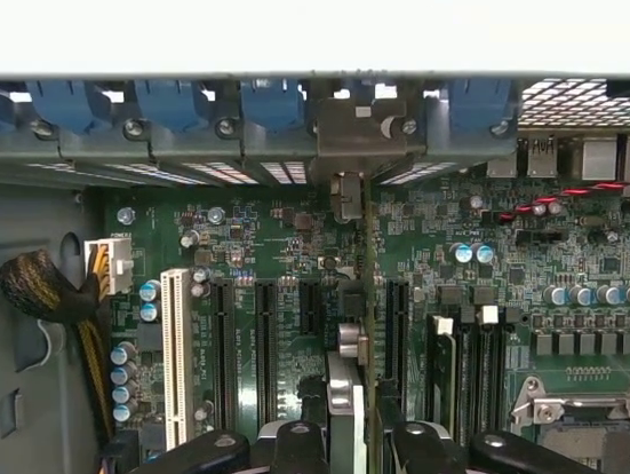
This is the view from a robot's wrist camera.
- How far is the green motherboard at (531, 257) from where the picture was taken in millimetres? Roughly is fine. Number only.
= 210
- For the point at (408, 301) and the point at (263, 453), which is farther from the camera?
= point at (408, 301)
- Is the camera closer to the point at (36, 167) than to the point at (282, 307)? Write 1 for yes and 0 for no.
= 1
